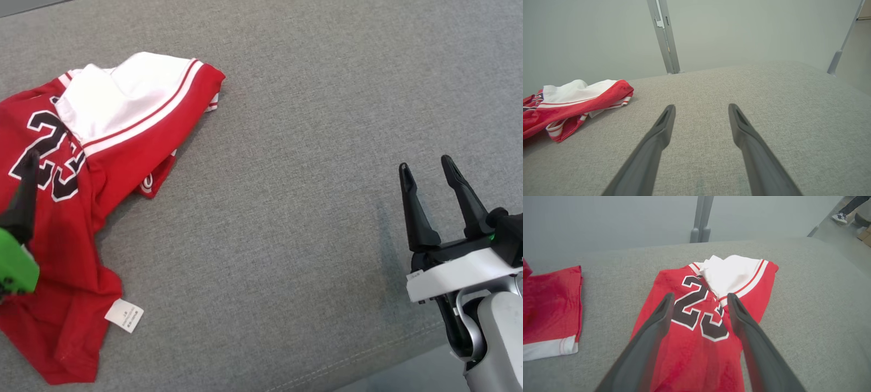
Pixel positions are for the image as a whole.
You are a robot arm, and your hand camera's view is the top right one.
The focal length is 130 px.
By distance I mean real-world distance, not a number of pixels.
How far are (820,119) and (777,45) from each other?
24.99 inches

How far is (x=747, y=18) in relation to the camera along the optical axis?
2.038 ft

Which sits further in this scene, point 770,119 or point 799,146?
point 770,119

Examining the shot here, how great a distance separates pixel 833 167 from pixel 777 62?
34.1 cm

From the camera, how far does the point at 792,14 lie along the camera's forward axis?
2.046 feet

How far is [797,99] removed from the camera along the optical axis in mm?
254

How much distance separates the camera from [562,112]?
23.0cm

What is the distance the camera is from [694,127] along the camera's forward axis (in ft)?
0.722

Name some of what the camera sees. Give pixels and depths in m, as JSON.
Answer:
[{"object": "jersey", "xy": [577, 100], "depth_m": 0.263}]

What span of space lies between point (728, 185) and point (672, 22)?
2.137ft

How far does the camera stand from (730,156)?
0.579ft

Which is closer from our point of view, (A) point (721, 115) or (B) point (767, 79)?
(A) point (721, 115)

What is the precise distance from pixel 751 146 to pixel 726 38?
0.686m

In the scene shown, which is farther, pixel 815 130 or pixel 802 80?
pixel 802 80

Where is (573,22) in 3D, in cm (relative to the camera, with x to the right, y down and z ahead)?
(-54.0, -33.2, 55.8)

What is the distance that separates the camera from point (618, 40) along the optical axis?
62.3cm

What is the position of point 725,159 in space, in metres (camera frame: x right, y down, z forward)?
(0.038, 0.081, 0.174)

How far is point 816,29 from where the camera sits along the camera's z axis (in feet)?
2.209
